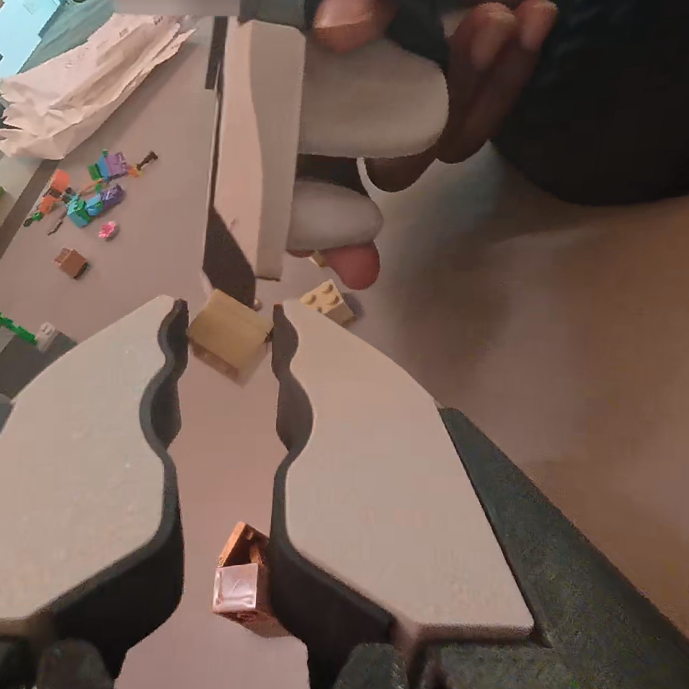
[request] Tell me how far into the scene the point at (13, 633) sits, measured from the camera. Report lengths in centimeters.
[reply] The depth is 5.5 cm.
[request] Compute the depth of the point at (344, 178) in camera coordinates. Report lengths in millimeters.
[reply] Somewhere near 194 mm.
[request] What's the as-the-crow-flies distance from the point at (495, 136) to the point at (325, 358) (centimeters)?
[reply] It's about 17.7 cm.
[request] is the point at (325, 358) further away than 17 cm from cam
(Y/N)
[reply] N
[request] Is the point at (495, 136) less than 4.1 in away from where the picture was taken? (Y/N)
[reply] N
